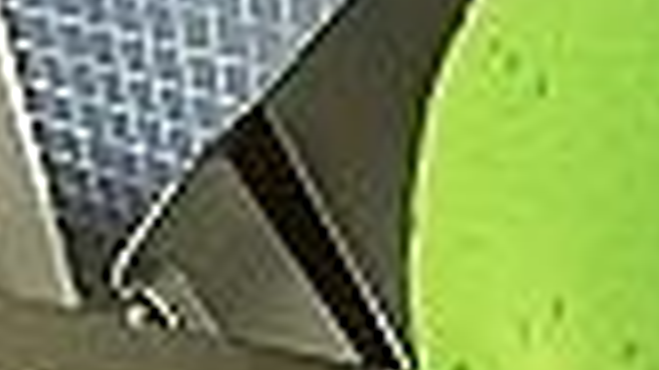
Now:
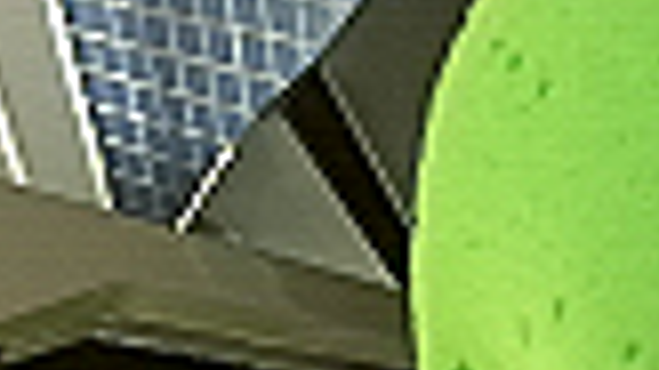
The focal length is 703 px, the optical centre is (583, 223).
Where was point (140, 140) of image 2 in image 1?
[85, 156]
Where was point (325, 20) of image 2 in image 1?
[277, 44]
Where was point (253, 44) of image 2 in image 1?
[204, 68]
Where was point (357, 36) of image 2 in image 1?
[304, 78]
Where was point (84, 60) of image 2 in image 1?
[28, 76]
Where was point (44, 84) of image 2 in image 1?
out of view
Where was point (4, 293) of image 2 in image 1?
out of view
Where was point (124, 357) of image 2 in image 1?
out of view
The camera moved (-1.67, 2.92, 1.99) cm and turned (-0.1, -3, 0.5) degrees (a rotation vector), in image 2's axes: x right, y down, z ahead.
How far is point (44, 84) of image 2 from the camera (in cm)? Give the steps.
Same point in image 1: out of view, so can't triangulate
Depth by eye ≈ 93.6 cm
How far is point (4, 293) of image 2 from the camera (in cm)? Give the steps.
Same point in image 1: out of view, so can't triangulate
Depth by eye ≈ 18.6 cm
